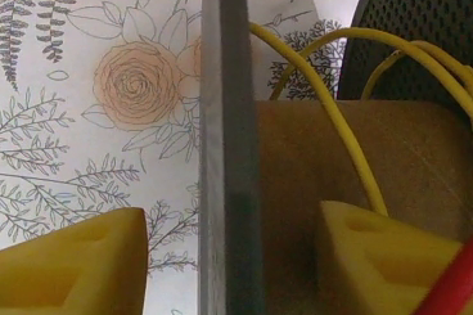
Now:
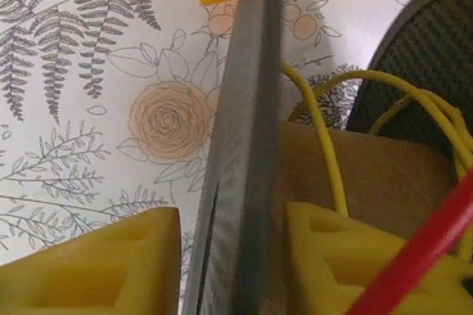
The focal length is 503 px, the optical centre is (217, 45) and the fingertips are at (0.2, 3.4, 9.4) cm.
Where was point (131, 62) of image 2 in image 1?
[94, 22]
